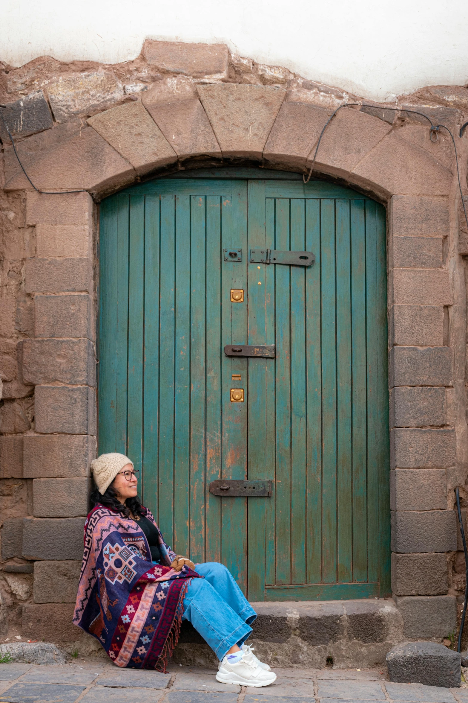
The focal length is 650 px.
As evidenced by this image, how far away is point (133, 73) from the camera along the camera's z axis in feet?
12.7

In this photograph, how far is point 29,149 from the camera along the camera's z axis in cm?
382

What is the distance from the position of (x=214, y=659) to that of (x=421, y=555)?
1.29 m

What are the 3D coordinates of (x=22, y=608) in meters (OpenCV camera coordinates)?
(-1.19, 1.44, 3.63)

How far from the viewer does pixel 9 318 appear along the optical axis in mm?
3775

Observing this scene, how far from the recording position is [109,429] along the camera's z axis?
389 centimetres

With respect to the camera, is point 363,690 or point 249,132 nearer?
point 363,690

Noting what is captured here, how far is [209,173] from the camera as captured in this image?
4031 mm

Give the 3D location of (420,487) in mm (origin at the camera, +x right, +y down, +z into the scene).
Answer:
(1075, 779, 3711)

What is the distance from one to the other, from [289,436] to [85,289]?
1498 millimetres

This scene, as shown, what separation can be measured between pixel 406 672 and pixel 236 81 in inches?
135

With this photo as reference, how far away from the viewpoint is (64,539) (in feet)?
11.8

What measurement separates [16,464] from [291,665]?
192cm

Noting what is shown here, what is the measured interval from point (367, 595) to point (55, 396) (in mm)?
2174

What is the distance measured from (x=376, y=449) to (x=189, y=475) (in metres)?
1.15

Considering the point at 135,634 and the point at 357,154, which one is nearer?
the point at 135,634

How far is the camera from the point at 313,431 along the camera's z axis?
3.93 metres

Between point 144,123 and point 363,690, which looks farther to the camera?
point 144,123

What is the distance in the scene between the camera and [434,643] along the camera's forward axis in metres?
3.42

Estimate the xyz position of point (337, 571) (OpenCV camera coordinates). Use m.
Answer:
(0.62, 1.31, 3.85)

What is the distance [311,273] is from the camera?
4.01m
